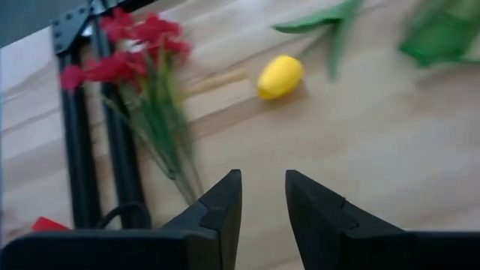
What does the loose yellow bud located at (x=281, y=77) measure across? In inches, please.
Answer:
1.9 inches
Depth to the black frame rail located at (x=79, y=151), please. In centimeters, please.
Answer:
25.9 centimeters
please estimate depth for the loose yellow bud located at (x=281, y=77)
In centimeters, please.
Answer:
22.6 centimeters
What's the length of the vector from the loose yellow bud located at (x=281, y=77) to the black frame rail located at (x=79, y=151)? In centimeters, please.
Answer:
22.6 centimeters
